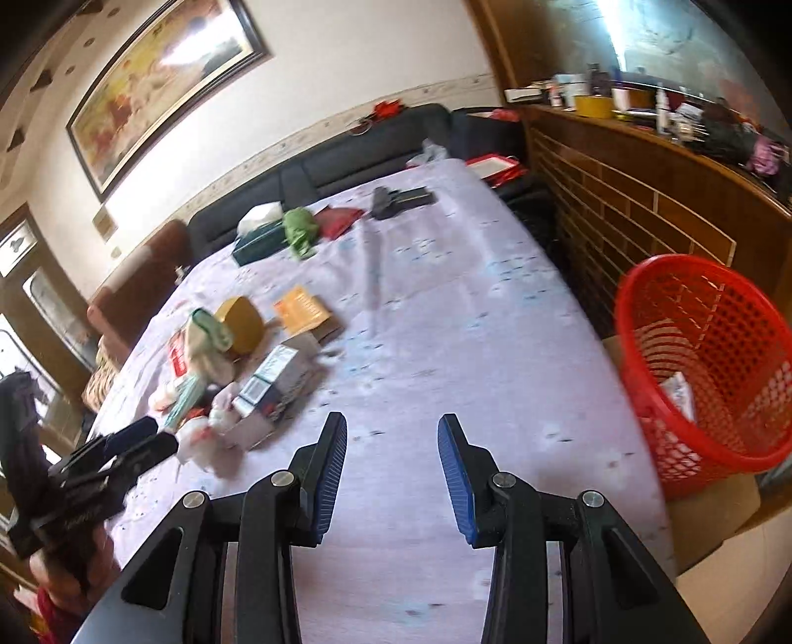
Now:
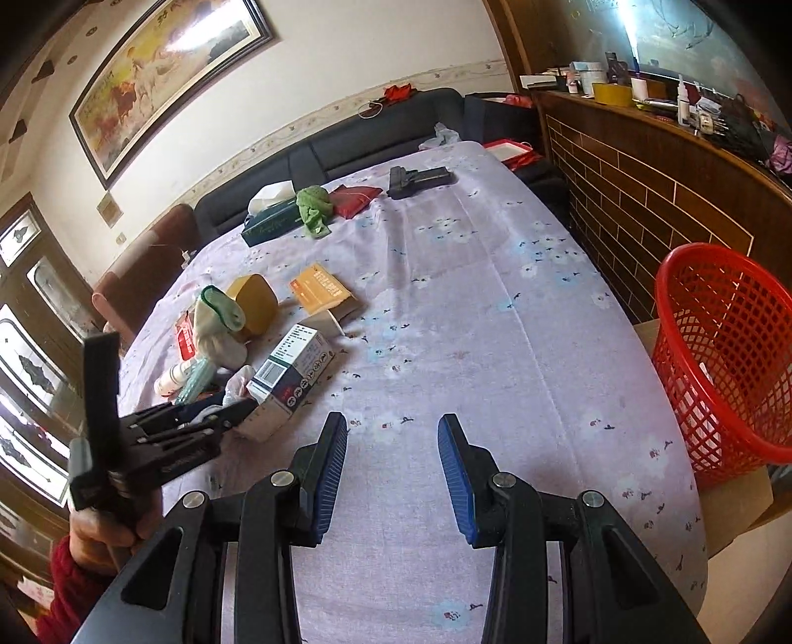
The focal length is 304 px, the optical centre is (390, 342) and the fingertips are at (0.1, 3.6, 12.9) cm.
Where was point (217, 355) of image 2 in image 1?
[207, 373]
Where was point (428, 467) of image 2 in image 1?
[395, 477]
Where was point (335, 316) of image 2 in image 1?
[316, 337]
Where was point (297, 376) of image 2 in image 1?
[278, 393]
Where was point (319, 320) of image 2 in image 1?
[300, 341]
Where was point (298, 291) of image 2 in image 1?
[282, 312]
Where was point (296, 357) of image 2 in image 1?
[277, 376]
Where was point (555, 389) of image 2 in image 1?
[515, 404]
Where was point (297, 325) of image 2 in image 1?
[280, 345]
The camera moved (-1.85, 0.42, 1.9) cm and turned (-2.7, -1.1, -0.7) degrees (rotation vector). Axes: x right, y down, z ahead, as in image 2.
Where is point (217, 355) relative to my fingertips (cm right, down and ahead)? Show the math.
Same point in image 1: (207, 373)
Lens distortion: too large to triangulate
Estimated depth ≈ 29.8 cm
Right of the camera ≈ -19.2 cm
Down from the camera ≈ 1.5 cm
From the fingertips = (right, down, depth) - fingertips = (-19.2, 1.5, 29.8) - (0.1, 3.6, 12.9) = (-19.3, -2.1, 16.9) cm
Between the fingers? no
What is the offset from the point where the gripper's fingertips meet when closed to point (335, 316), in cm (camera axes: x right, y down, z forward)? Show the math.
Same point in image 1: (316, 337)
Lens distortion: too large to triangulate
Estimated depth ≈ 30.1 cm
Right of the camera = (x - centre x) · depth / focal length = (335 - 390) · 30.1 / 304 = -5.4 cm
Down from the camera = (y - centre y) · depth / focal length = (316 - 342) · 30.1 / 304 = -2.6 cm
From the fingertips = (right, down, depth) - fingertips = (-5.4, -2.6, 30.1) - (0.1, 3.6, 12.9) = (-5.5, -6.2, 17.2) cm
Between the fingers? no
